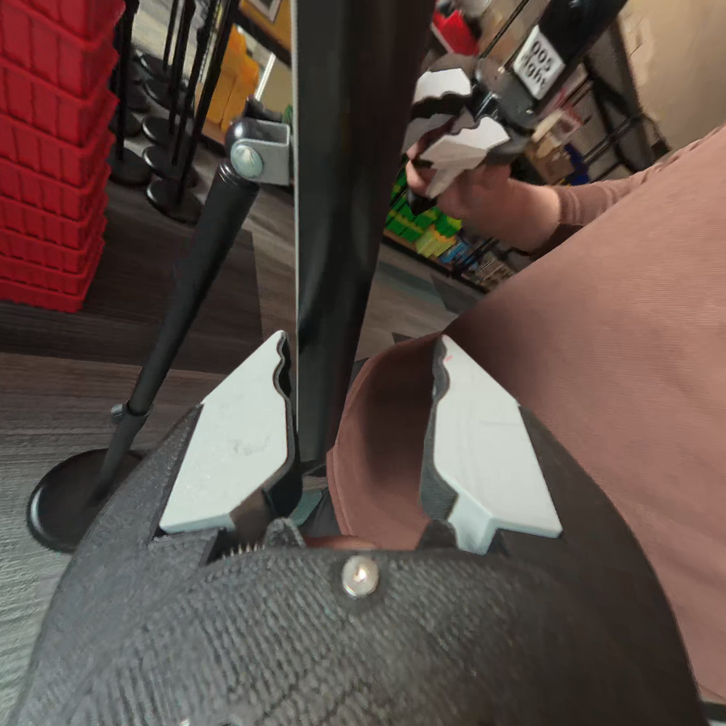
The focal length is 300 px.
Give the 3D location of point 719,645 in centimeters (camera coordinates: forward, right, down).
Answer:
(15.2, 17.8, 14.1)

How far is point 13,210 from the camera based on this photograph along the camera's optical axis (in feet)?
2.23

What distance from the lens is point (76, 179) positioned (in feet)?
2.14

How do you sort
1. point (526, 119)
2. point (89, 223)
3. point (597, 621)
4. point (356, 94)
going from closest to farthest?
point (597, 621) < point (356, 94) < point (526, 119) < point (89, 223)

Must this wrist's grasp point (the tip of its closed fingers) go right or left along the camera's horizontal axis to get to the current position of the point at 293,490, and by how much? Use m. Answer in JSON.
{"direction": "left", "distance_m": 0.017}

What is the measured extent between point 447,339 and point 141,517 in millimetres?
108

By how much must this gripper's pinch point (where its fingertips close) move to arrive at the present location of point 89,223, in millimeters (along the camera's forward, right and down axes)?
(649, -719, -352)

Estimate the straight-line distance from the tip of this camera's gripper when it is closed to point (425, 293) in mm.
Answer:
2740

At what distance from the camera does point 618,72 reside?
2.06 metres

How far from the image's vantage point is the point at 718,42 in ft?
8.43

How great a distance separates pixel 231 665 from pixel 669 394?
0.23 meters

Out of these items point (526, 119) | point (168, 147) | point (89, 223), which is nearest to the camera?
point (526, 119)

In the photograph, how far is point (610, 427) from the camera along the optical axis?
0.622 ft

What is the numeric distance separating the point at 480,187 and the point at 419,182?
0.205ft

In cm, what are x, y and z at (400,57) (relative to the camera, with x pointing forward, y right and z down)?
(7.3, 0.9, -7.3)

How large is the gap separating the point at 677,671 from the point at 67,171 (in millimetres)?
997

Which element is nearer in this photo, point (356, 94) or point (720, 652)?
point (356, 94)

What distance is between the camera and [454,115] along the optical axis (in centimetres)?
26.7

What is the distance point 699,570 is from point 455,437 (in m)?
0.18

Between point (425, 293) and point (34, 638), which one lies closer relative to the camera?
point (34, 638)

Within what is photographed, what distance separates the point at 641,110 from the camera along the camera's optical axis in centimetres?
219.5

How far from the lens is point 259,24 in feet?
4.61

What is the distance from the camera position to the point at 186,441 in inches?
3.09

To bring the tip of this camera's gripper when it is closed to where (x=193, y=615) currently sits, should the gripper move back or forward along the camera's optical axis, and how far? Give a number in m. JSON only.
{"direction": "back", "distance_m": 0.107}

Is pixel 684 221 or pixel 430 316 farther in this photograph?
pixel 430 316

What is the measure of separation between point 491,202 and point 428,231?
269.2 centimetres

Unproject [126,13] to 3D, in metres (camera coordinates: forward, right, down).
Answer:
(1.048, -0.815, -1.204)
